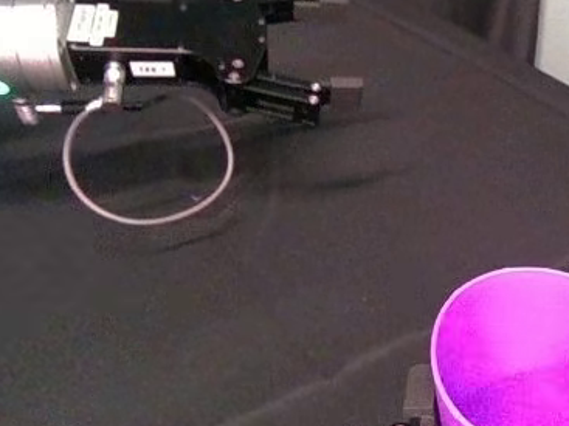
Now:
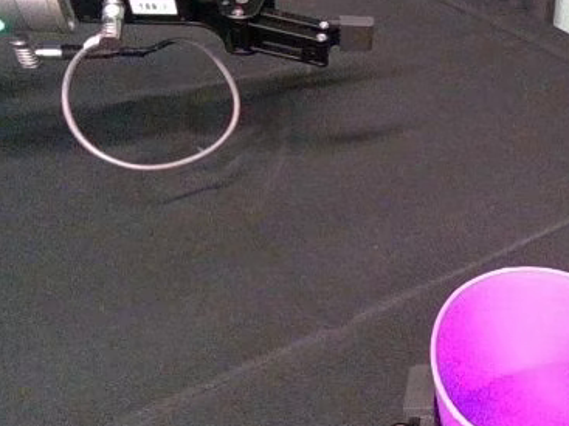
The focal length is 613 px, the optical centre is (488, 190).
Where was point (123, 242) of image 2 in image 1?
[120, 294]
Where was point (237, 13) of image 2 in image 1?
[234, 77]
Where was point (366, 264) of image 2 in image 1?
[356, 314]
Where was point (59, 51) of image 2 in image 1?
[59, 107]
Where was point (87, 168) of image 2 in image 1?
[84, 216]
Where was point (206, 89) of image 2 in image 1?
[198, 134]
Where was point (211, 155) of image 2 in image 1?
[206, 208]
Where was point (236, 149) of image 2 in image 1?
[228, 197]
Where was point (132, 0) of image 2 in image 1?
[133, 64]
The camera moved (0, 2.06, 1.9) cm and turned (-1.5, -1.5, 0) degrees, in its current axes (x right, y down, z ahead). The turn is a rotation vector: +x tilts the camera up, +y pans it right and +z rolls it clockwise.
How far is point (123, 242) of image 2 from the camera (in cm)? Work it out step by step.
Same point in image 1: (120, 294)
Lens distortion: small
Corrected for the turn = (120, 294) rotated by (1.5, 1.5, 0) degrees = (143, 276)
Shift in y = 276 - 242 = 34 px
Pixels from centre = 276 - 190 = 86 px
Depth = (focal length * move down - pixels from centre * move ahead) / shift = (613 * 2.06 - 86 * 1.9) / 34 = (1262.78 - 163.4) / 34 = 1099.38 / 34 = 32.3 cm
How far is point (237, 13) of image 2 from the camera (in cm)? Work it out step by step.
Same point in image 1: (234, 77)
Lens distortion: small
Corrected for the turn = (234, 77) rotated by (1.5, 1.5, 0) degrees = (251, 62)
Shift in y = 62 - 13 = 49 px
Pixels from centre = 62 - 190 = -128 px
Depth = (focal length * move down - pixels from centre * move ahead) / shift = (613 * 2.06 - (-128) * 1.9) / 49 = (1262.78 - (-243.2)) / 49 = 1505.98 / 49 = 30.7 cm
